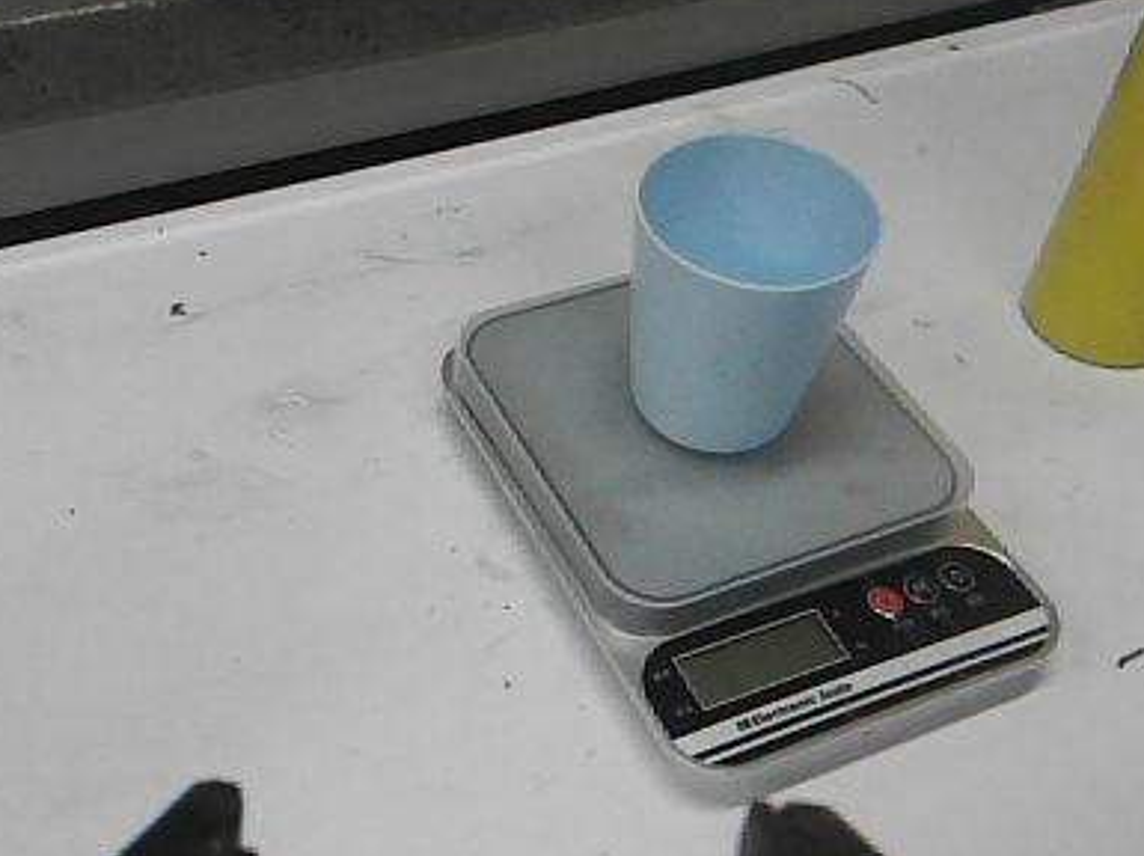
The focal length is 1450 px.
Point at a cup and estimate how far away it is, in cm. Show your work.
Location: (759, 230)
Edge pixels: (739, 448), (765, 137)
Apparent span = √((765 - 739)² + (448 - 137)²) = 312 px
True span ≈ 9.9 cm
Distance = focal length · true span / apparent span = 1450 · 9.9 / 312 = 46.0 cm
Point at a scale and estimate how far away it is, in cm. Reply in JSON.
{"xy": [800, 601], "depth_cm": 47.1}
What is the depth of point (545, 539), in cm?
48.3
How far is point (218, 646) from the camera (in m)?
0.470
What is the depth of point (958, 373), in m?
0.583
